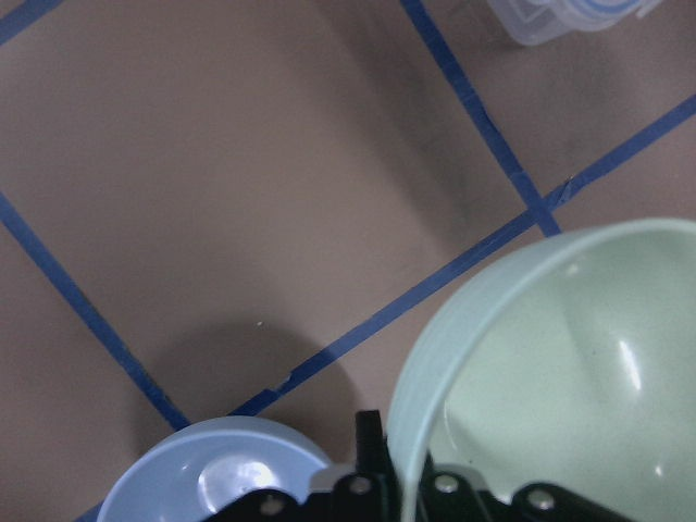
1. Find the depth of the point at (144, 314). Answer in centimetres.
28.7 centimetres
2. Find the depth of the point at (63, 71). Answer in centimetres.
26.2 centimetres
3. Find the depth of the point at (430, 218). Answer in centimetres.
29.1 centimetres
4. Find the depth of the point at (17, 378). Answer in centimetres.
28.8 centimetres
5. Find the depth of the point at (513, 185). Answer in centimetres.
29.2 centimetres
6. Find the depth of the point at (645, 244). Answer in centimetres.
14.5 centimetres
